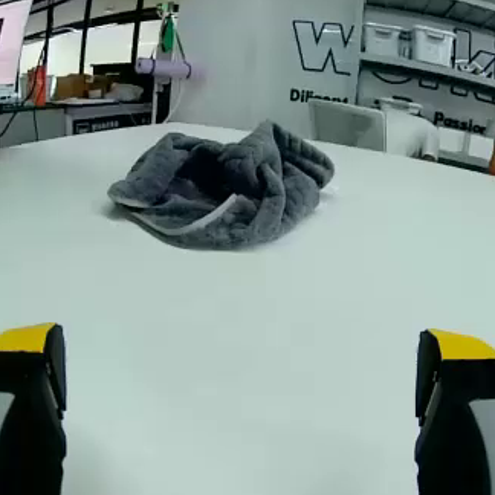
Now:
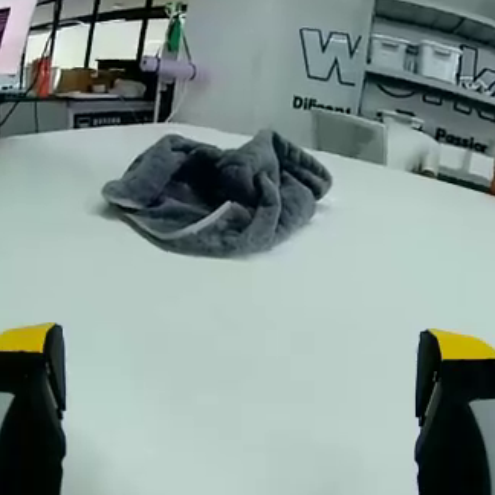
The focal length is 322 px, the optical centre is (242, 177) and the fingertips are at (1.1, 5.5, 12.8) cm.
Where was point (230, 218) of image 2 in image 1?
[236, 211]
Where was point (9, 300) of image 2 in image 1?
[20, 304]
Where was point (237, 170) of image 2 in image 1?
[240, 163]
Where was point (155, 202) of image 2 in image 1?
[160, 200]
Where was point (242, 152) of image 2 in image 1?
[243, 145]
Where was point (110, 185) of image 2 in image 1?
[116, 186]
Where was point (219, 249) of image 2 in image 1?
[227, 242]
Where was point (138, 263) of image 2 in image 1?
[144, 261]
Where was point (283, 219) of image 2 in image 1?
[288, 209]
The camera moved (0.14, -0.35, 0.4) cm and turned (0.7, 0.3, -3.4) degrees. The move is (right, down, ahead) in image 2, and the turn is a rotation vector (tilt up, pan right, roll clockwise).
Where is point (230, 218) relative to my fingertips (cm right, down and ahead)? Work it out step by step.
Match in image 1: (236, 211)
Lens distortion: small
Without the rotation = (236, 211) rotated by (-0.7, -0.3, 3.4) degrees = (232, 215)
Disparity in y = 215 - 218 = -3 px, too small to triangulate
Depth by eye: about 31.7 cm
Right of the camera = (x - centre x) * depth / focal length = (230 - 242) * 31.7 / 322 = -1.2 cm
Down from the camera = (y - centre y) * depth / focal length = (218 - 177) * 31.7 / 322 = 4.0 cm
From the fingertips = (right, down, depth) - fingertips = (-1.2, 4.0, 31.7) - (1.1, 5.5, 12.8) = (-2.3, -1.5, 18.9) cm
Is that point where the fingertips would close? no
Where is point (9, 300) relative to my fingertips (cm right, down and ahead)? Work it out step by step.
Match in image 1: (20, 304)
Lens distortion: too large to triangulate
Depth by eye: about 17.3 cm
Right of the camera: about -16.6 cm
Down from the camera: about 8.7 cm
From the fingertips = (right, down, depth) - fingertips = (-16.6, 8.7, 17.3) - (1.1, 5.5, 12.8) = (-17.7, 3.2, 4.5) cm
Is that point where the fingertips would close? no
